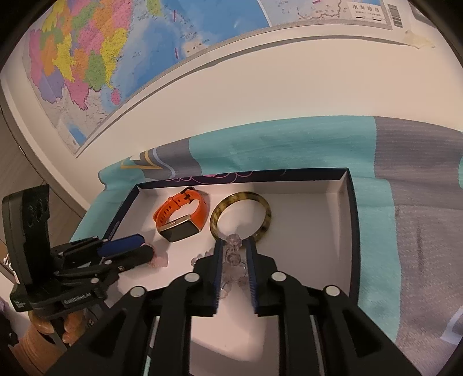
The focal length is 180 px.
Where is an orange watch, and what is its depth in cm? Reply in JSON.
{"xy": [188, 225], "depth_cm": 17.6}
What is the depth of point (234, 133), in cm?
22.1
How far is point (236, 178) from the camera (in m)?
0.182
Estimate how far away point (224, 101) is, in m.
0.201
